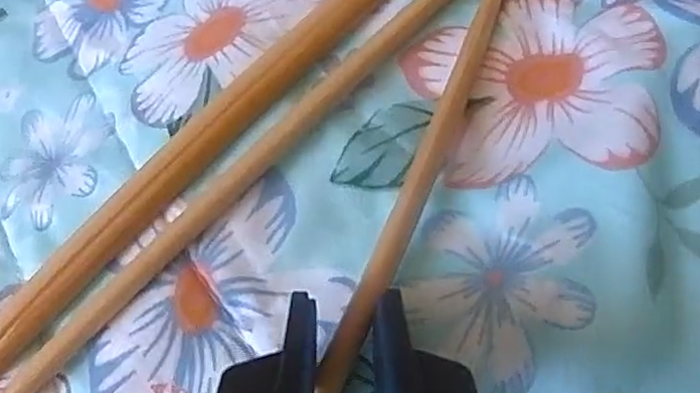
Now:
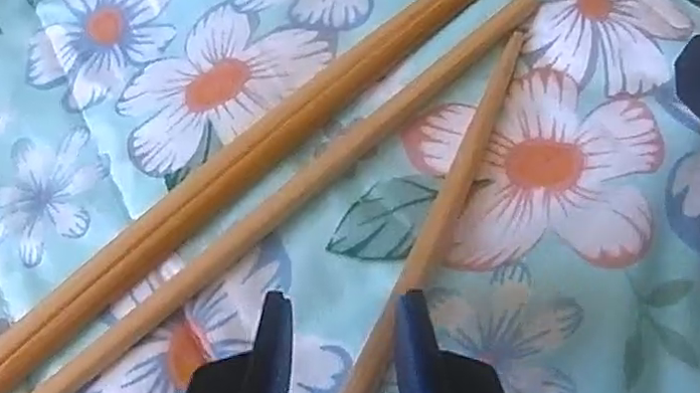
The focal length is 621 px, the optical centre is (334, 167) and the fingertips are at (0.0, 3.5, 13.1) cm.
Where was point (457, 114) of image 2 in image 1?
[453, 37]
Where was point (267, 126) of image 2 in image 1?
[263, 65]
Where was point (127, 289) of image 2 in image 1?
[132, 237]
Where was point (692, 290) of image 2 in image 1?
out of view
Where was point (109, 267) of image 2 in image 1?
[113, 217]
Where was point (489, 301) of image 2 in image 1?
[495, 217]
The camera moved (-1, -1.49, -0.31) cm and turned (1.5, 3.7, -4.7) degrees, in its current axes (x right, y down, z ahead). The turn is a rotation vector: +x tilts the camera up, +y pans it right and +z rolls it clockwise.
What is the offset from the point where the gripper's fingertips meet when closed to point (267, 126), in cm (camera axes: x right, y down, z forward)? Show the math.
Same point in image 1: (263, 65)
Lens distortion: small
Without the rotation = (263, 65) rotated by (-1.5, -3.7, 4.7) degrees = (230, 74)
Disparity in y = 74 - 126 = -52 px
Pixels from centre = 74 - 167 = -93 px
Depth = (focal length · move down - pixels from centre · move ahead) / disparity = (621 · (-1.49) - (-93) · (-0.31)) / (-52) = (-925.29 - 28.83) / (-52) = -954.12 / (-52) = 18.3 cm
Right of the camera = (x - centre x) · depth / focal length = (267 - 334) · 18.3 / 621 = -2.0 cm
Down from the camera = (y - centre y) · depth / focal length = (126 - 167) · 18.3 / 621 = -1.2 cm
Offset = (right, down, depth) - fingertips = (-2.0, -1.2, 18.3) - (0.0, 3.5, 13.1) = (-2.0, -4.7, 5.2) cm
Between the fingers? no
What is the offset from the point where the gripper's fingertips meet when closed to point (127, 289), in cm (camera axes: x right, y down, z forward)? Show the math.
Same point in image 1: (132, 237)
Lens distortion: too large to triangulate
Depth ≈ 15.8 cm
Right of the camera ≈ -5.6 cm
Down from the camera ≈ 3.3 cm
Offset = (right, down, depth) - fingertips = (-5.6, 3.3, 15.8) - (0.0, 3.5, 13.1) = (-5.6, -0.2, 2.7) cm
Between the fingers? no
